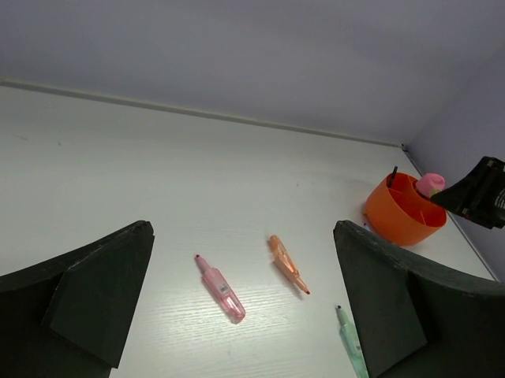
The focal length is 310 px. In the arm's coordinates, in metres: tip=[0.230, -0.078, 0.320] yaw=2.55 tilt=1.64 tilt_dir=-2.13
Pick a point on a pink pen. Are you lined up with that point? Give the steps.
Pink pen: at (213, 277)
Spot straight below the gripper: (160, 377)
Offset right in the image ≈ 0.049 m
Offset up in the image ≈ 0.135 m
Image right, in the arm's axes = (cos(yaw), sin(yaw)) = (cos(2.55), sin(2.55)) = (-0.830, 0.558)
Image up, in the arm's axes = (-sin(yaw), cos(yaw)) = (-0.558, -0.830)
Move = offset right × image right + offset up × image up = 0.049 × (-0.830, 0.558) + 0.135 × (-0.558, -0.830) = (-0.116, -0.085) m
New position = tip + move = (0.230, -0.078) + (-0.116, -0.085) = (0.114, -0.163) m
Distance to move = √((-0.116)² + (-0.085)²) = 0.144 m
Lined up (within 0.02 m)? 0.144 ≥ 0.02, so no
